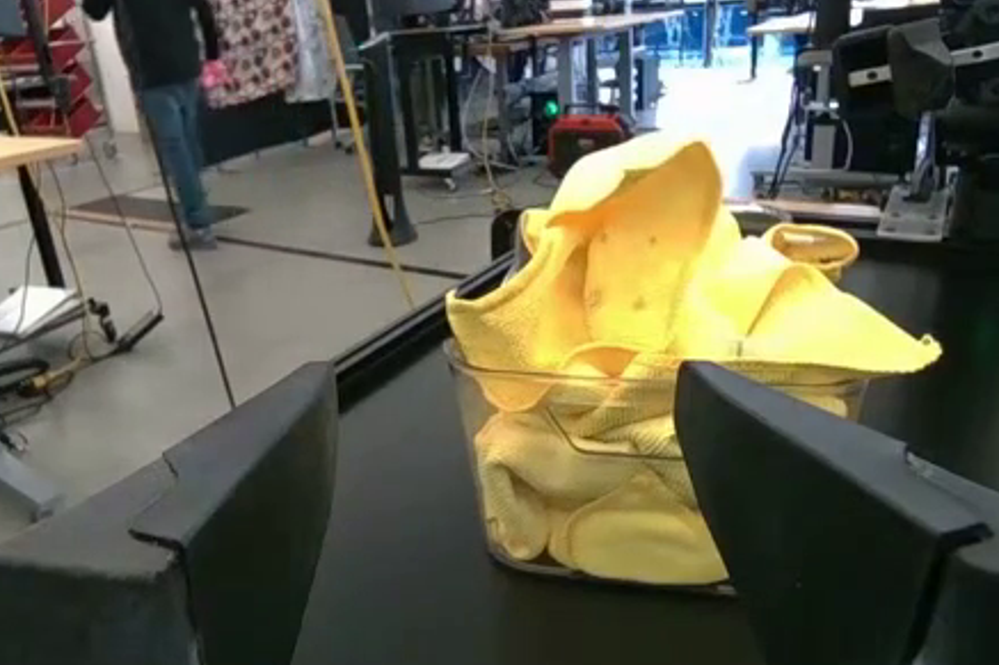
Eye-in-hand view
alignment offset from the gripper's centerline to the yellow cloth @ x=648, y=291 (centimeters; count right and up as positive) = (6.9, -4.9)
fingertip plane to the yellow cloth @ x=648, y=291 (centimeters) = 17.5
